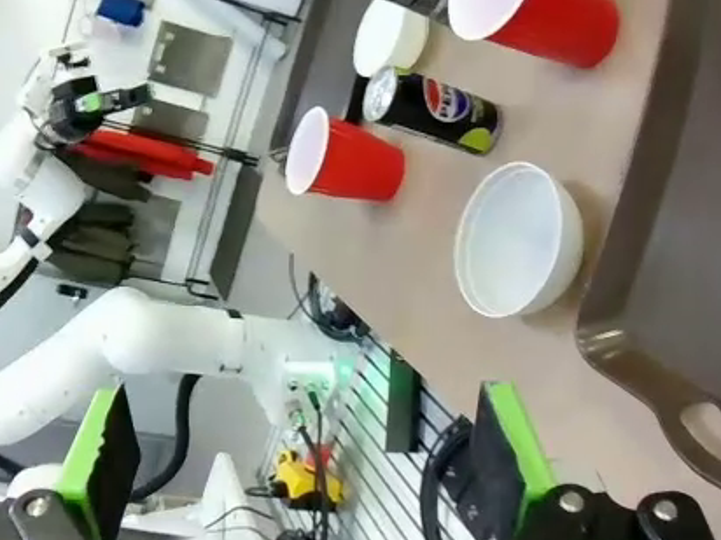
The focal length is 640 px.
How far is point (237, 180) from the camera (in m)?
4.431
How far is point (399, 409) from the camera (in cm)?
81.0
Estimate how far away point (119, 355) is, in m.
0.876
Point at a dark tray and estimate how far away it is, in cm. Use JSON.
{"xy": [716, 294], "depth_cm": 30.8}
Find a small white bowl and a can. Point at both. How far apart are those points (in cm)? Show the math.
Small white bowl: at (518, 245), depth ~ 48.1 cm
Can: at (429, 107), depth ~ 51.4 cm
Offset in the image plane ~ 13.1 cm
Depth offset = 51.4 - 48.1 = 3.3 cm
Straight-line distance = sqrt(offset in the image plane**2 + depth offset**2) = sqrt(13.1**2 + 3.3**2) = 13.5 cm
